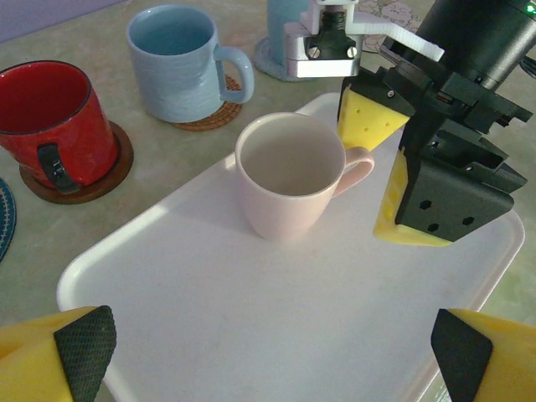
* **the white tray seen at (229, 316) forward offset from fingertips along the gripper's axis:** 12.5 cm
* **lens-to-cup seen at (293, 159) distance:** 29.3 cm
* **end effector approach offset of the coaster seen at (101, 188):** 21.8 cm
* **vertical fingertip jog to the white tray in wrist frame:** down: 14.7 cm
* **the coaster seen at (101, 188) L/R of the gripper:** left
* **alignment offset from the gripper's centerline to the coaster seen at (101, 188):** left: 17.1 cm, then down: 7.5 cm
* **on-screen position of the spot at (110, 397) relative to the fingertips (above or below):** below
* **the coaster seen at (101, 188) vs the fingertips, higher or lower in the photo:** higher
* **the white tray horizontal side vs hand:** left
